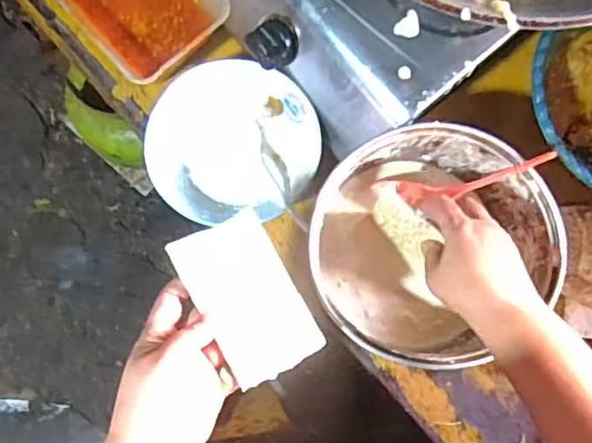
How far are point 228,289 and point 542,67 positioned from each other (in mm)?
364

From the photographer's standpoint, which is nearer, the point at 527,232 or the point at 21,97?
the point at 527,232

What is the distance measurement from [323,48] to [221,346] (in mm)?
290

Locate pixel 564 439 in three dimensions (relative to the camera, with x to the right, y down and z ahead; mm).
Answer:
(171, 139, 411)

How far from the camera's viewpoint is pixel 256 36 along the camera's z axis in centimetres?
58.1

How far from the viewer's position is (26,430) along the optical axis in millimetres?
1207

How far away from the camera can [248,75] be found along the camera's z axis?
24.29 inches

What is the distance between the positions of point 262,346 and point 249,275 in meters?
0.052

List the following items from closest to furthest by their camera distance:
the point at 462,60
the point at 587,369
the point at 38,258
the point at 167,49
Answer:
the point at 587,369
the point at 462,60
the point at 167,49
the point at 38,258

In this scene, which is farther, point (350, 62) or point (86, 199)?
point (86, 199)

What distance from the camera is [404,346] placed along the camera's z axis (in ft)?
2.022

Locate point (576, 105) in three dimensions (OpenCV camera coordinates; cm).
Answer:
(28.3, -11.7, 66.3)

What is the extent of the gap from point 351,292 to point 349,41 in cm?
23.1

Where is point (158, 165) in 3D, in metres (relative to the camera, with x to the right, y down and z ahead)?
(-0.129, -0.052, 0.590)

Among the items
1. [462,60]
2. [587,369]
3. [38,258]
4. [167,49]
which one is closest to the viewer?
[587,369]

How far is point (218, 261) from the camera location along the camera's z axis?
1.482 feet

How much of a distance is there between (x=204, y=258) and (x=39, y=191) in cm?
95.4

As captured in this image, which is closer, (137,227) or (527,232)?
(527,232)

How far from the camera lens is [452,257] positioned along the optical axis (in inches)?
19.35

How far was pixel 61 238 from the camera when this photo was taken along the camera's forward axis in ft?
4.183

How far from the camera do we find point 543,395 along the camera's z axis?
0.423 metres

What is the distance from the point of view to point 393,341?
61.5 centimetres

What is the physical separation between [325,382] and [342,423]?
2.35 inches
